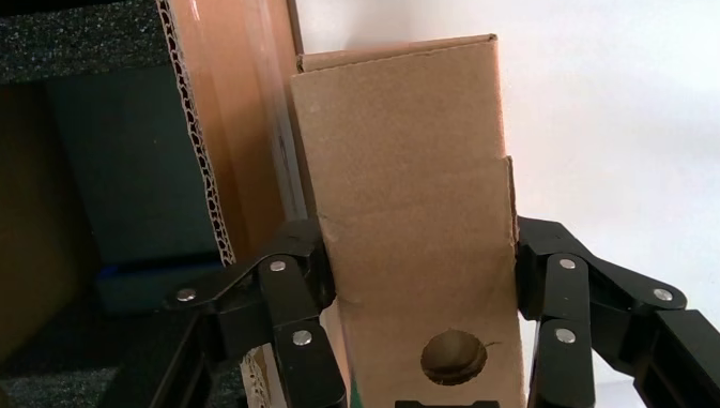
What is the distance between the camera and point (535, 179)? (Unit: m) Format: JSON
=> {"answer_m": 0.363}
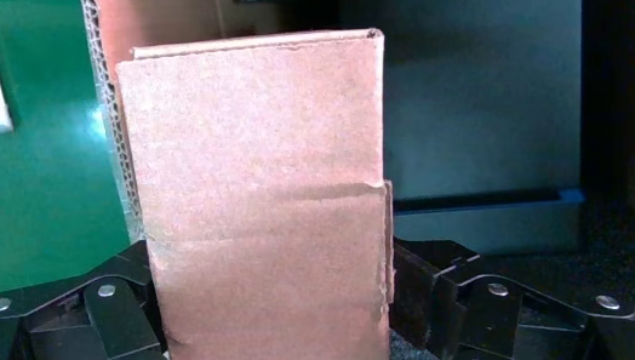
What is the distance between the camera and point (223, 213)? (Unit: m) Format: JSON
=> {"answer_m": 0.120}
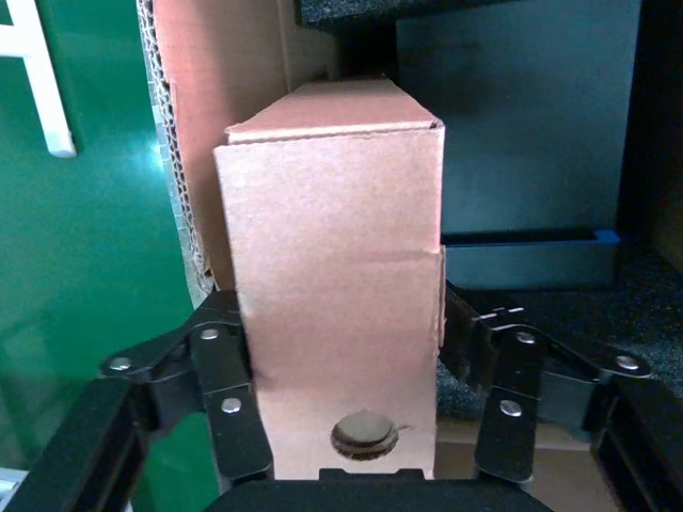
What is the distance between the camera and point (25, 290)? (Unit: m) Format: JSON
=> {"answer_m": 1.278}
